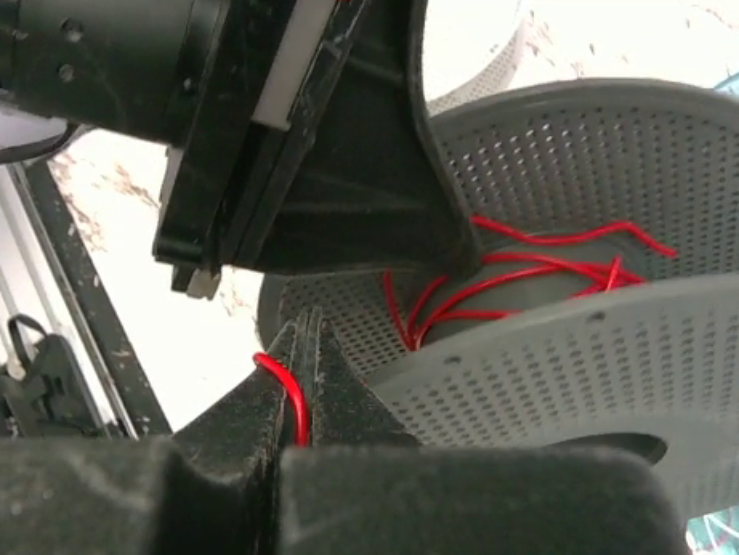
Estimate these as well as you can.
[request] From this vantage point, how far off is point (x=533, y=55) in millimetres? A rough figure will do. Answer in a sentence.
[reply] I'd estimate 478 mm.
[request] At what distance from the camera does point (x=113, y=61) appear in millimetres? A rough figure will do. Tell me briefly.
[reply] About 117 mm from the camera.
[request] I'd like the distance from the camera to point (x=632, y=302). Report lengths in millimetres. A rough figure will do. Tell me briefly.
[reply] Maybe 134 mm.
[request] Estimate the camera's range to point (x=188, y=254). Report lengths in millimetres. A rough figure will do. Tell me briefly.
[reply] Depth: 151 mm.
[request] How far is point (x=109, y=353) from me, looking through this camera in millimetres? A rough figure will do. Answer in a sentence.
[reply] I'd say 485 mm.
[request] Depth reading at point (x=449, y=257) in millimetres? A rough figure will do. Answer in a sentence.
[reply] Its depth is about 193 mm.
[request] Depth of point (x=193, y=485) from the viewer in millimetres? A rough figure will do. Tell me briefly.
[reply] 40 mm.
